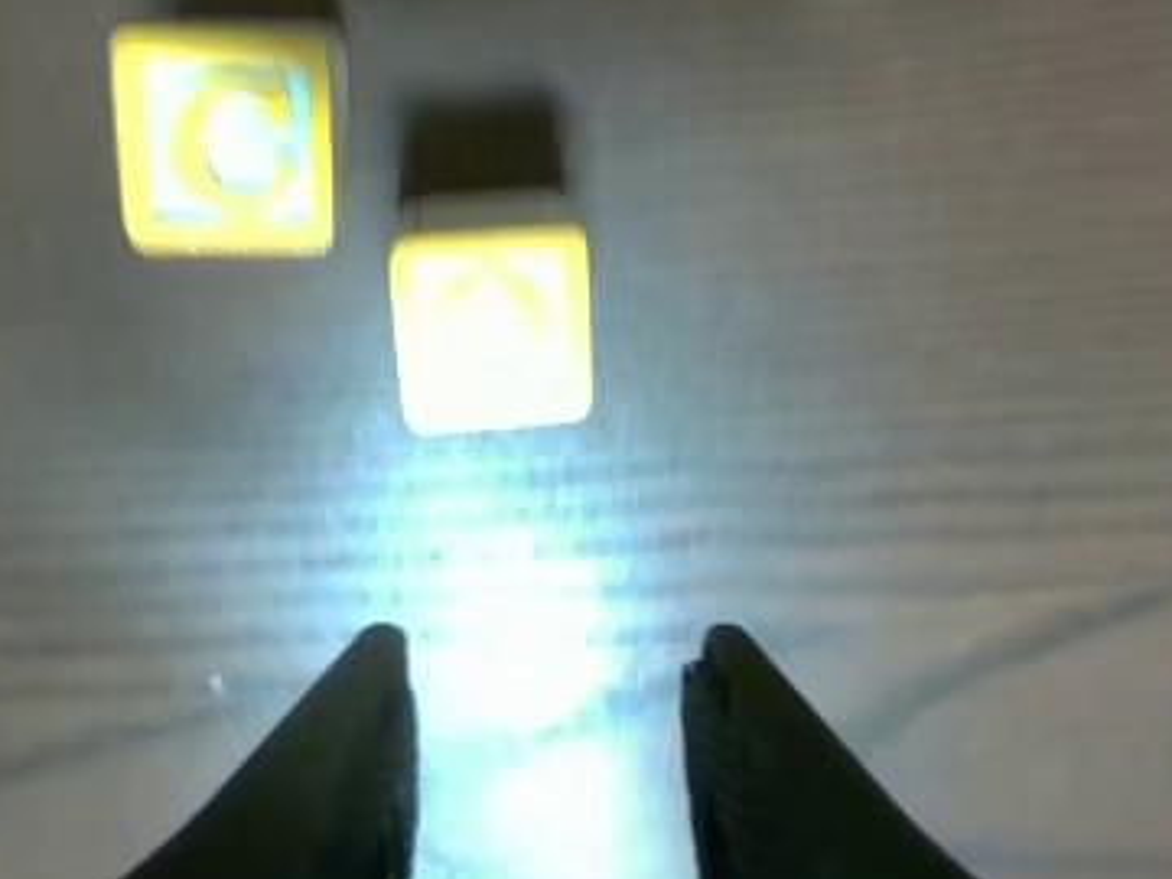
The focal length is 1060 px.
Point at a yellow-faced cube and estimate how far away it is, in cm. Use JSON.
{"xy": [226, 89], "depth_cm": 14.7}
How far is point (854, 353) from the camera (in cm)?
20.0
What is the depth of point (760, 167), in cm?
18.8
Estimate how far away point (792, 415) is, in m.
0.203
